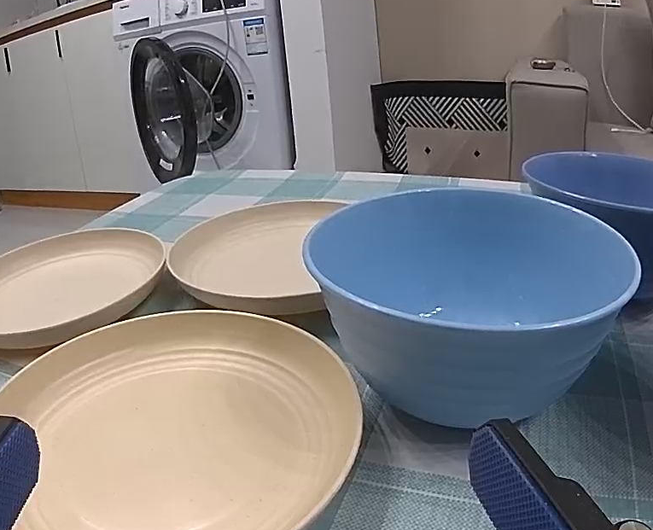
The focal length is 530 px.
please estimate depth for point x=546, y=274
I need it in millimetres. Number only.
292
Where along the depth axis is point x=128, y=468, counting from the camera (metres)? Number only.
0.228
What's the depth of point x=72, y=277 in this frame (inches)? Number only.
17.0
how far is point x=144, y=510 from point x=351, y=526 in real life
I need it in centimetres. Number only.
9.1
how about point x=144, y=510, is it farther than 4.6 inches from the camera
Yes
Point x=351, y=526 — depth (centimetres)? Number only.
20.1
